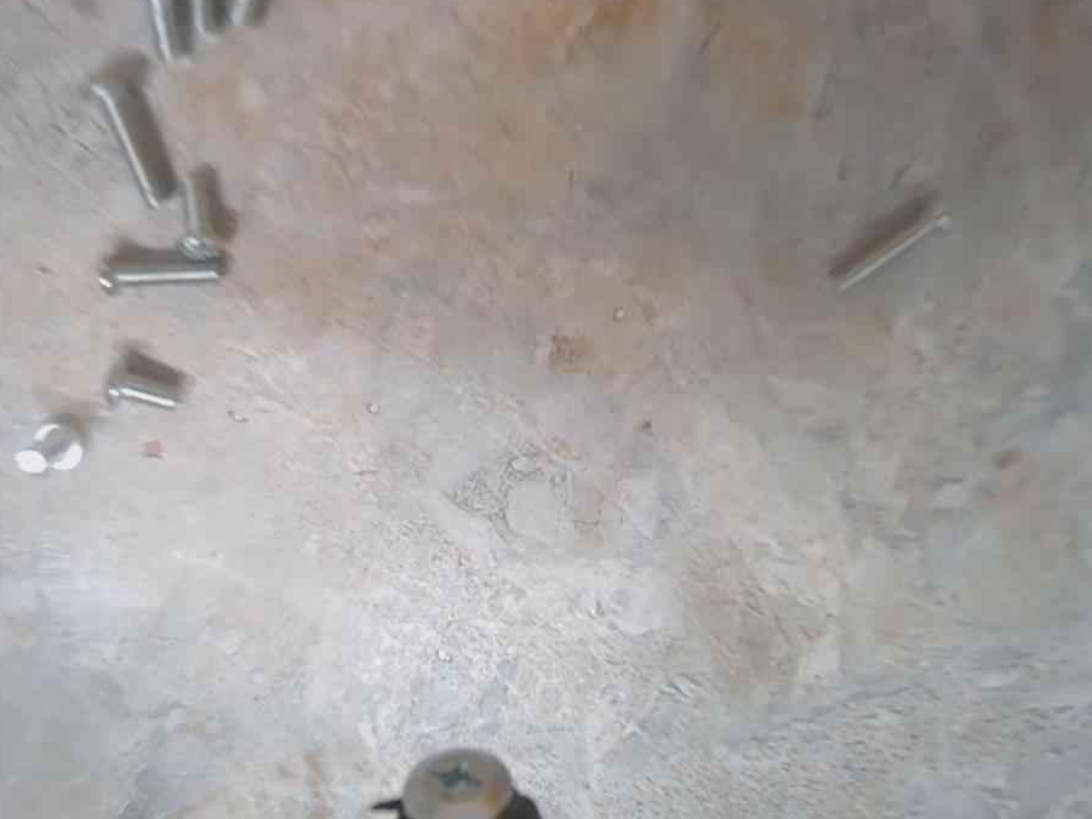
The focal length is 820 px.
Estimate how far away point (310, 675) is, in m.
0.181
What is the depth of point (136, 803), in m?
0.189
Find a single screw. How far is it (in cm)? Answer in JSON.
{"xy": [456, 789], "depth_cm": 9.2}
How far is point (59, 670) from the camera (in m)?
0.182
